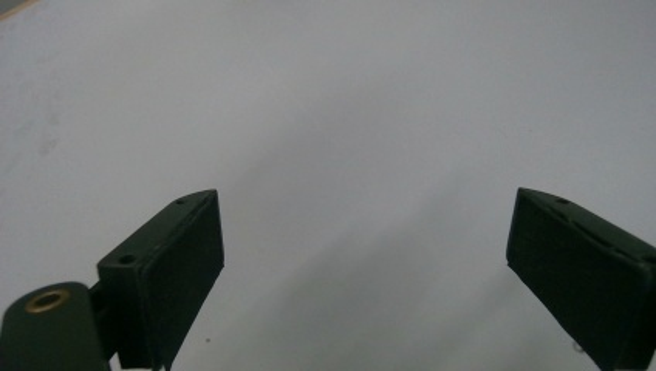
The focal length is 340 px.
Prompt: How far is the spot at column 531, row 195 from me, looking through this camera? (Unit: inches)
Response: 3.4 inches

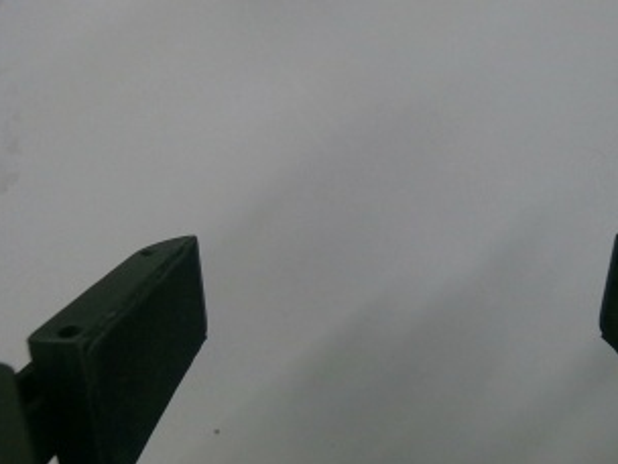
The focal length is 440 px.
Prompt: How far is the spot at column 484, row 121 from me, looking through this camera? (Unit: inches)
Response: 6.2 inches

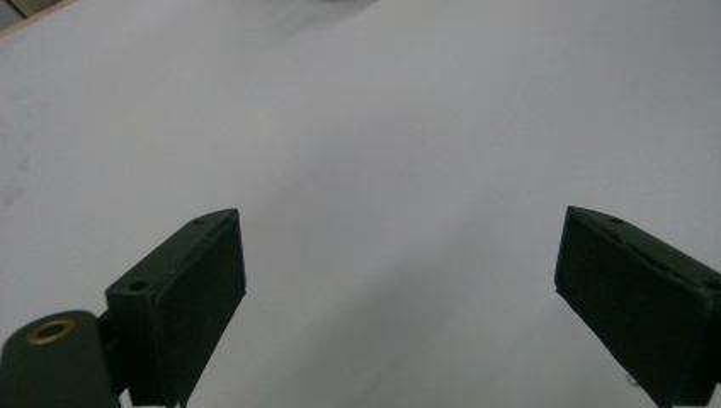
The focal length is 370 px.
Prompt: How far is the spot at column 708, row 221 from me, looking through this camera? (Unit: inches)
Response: 5.5 inches

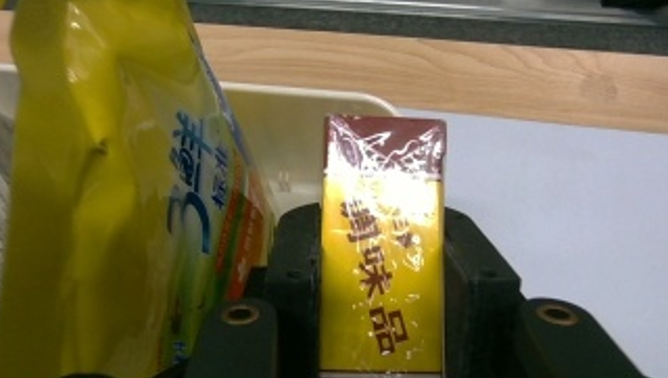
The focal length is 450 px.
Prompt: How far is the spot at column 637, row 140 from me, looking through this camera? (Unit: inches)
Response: 10.9 inches

